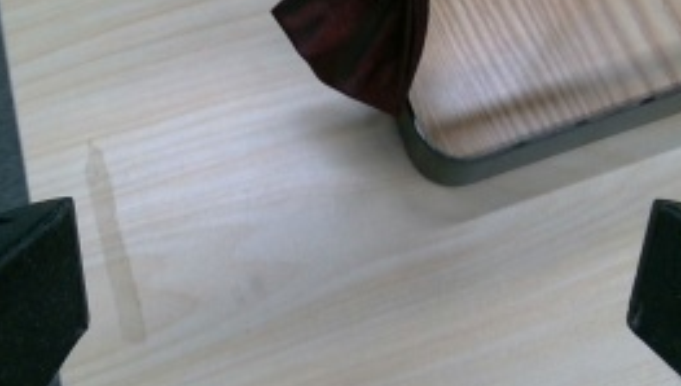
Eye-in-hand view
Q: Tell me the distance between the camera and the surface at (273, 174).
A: The distance between the lens and the surface at (273, 174) is 23.2 cm.
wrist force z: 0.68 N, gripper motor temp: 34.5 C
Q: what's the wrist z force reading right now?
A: The wrist z force reads 0.68 N.
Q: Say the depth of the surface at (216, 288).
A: Along the camera's viewing axis, the surface at (216, 288) is 21.7 cm out.
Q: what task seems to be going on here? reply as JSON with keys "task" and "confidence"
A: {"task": "possibly picking up or moving the dark red cloth at the edge of the tray", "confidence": "low"}
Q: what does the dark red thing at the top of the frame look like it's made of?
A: It looks like a thin, folded fabric.
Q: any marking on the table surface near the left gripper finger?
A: Yes, there's a faint tan streak running along the pale wood-grain surface.
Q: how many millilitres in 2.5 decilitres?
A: 250 mL
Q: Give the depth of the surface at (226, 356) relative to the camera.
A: The estimated depth of the surface at (226, 356) from the camera is 20.9 cm.
